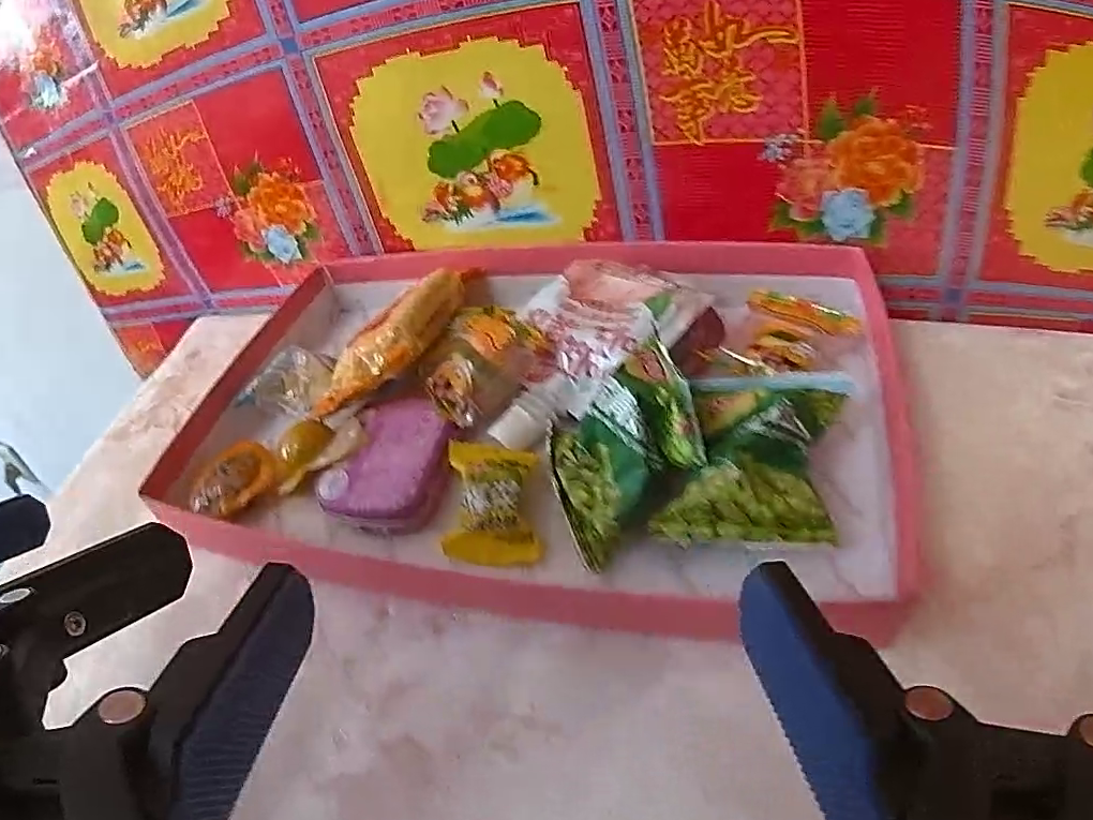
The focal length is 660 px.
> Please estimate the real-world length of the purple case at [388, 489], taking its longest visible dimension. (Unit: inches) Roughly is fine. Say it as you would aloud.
two inches
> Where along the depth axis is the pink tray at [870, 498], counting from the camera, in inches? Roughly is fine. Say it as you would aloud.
eight inches
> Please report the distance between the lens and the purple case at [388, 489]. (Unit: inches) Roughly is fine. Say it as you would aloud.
nine inches
